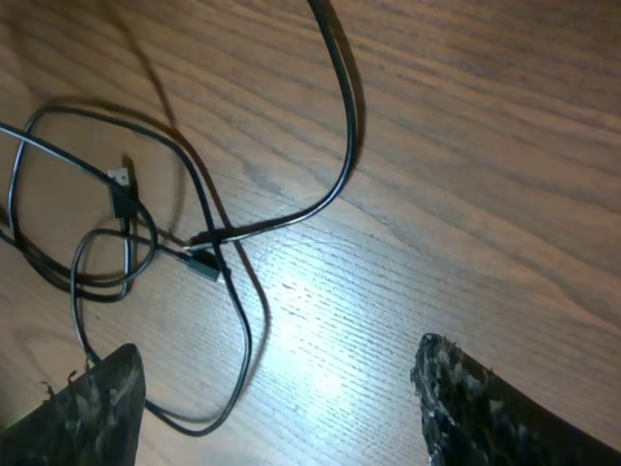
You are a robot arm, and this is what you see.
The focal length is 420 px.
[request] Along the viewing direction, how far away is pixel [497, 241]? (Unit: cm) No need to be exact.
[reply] 22 centimetres
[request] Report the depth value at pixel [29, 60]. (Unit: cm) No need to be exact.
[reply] 27 centimetres
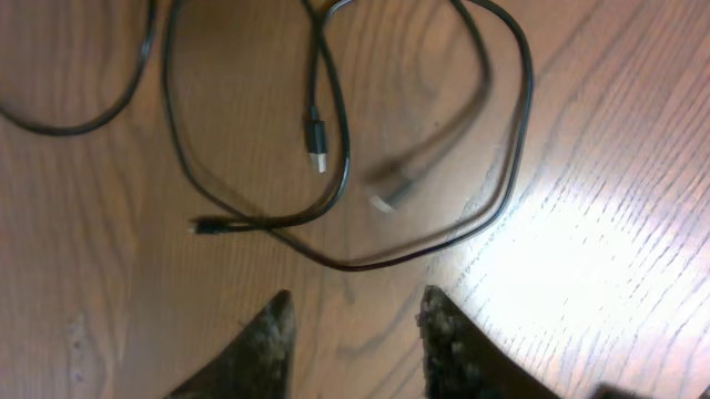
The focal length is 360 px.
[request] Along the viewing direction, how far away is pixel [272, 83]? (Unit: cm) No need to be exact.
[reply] 24 centimetres
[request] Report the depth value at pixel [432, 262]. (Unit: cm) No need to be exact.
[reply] 26 centimetres
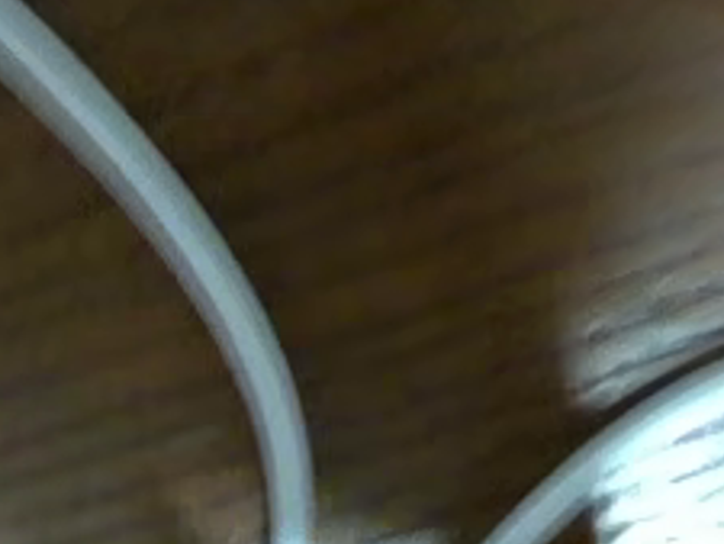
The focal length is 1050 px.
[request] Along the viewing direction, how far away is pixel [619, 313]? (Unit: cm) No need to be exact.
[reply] 8 centimetres
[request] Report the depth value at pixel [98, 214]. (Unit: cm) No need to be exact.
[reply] 8 centimetres
